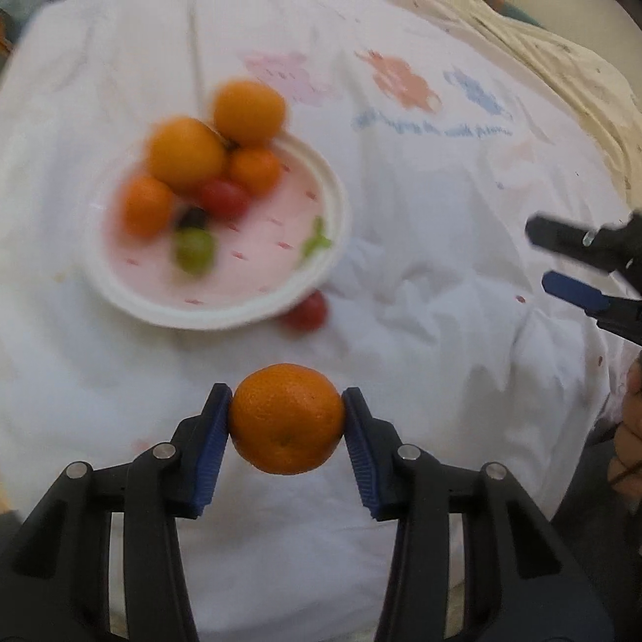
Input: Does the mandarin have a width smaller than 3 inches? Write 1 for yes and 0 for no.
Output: 1
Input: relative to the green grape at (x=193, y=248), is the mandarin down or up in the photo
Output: down
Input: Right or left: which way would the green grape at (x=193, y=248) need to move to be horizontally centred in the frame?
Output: right
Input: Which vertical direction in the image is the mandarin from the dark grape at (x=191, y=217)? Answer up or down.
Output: down
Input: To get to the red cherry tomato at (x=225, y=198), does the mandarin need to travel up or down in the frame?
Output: up
